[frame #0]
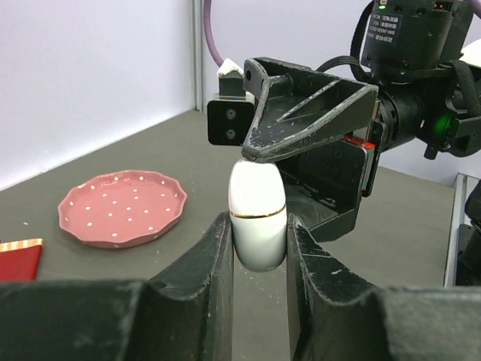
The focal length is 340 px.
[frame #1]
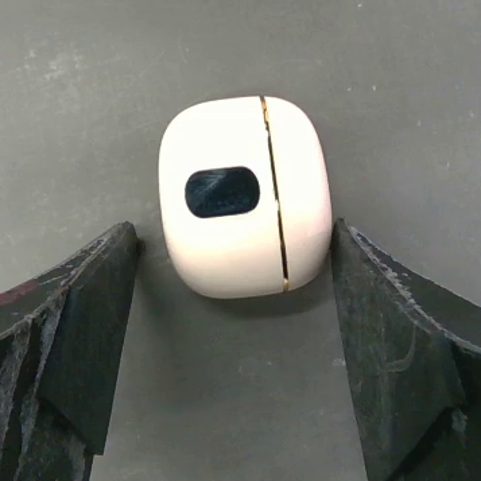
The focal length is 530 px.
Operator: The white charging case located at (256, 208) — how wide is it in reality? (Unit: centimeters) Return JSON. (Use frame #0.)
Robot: {"result_cm": 2.1}
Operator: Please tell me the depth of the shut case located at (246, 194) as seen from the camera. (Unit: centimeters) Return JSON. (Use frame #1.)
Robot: {"result_cm": 13.0}
